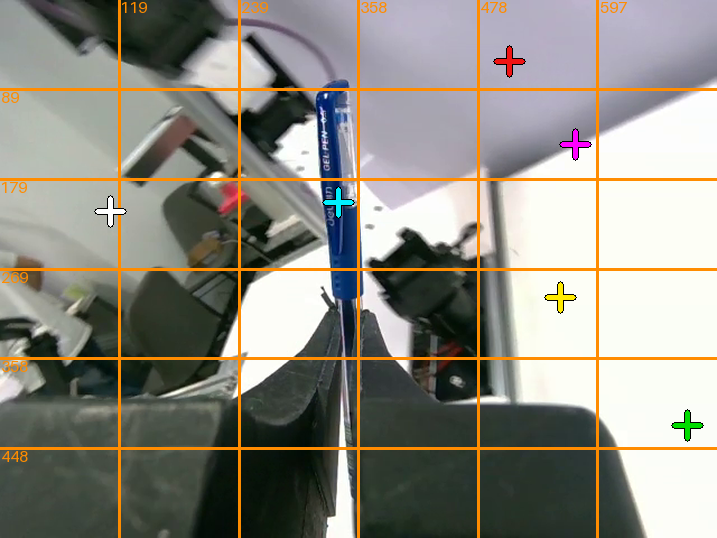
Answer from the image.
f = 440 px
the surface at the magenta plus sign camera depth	0.65 meters
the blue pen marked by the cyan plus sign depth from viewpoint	0.13 meters
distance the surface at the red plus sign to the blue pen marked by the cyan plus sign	0.56 meters
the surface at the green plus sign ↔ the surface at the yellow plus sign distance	0.17 meters
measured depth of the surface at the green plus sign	0.34 meters
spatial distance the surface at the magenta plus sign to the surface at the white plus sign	2.54 meters
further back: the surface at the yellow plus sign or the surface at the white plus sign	The surface at the white plus sign
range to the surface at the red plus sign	0.58 meters
